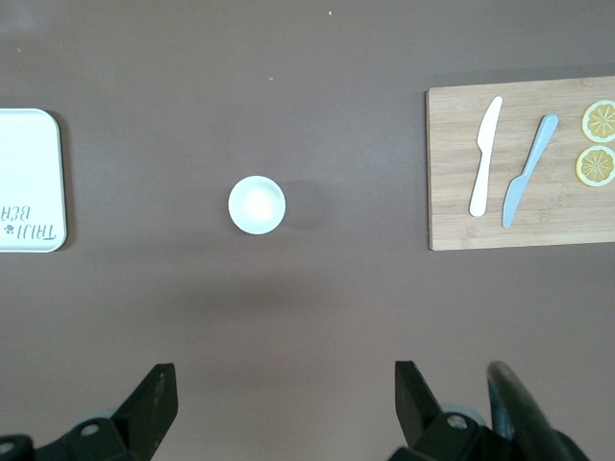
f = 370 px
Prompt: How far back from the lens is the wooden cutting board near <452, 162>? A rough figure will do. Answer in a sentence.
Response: The estimated depth of the wooden cutting board near <452, 162> from the camera is 55 centimetres.

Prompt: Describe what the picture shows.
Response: A grey-brown surface holds a small white round cup, part of a white tray with lettering, and a wooden board with two knives and lemon slices, with black gripper parts at the bottom edge.

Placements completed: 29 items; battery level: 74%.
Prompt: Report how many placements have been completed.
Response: 29 items have been placed.

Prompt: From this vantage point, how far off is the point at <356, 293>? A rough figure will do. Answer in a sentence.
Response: From where the picture was taken, the point at <356, 293> is about 58 centimetres away.

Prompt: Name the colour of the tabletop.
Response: The tabletop is a greyish brown.

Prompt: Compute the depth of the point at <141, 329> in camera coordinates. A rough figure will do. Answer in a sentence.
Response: Judging by eye, the point at <141, 329> is 60 centimetres from the camera.

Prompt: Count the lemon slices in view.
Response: Two lemon slices

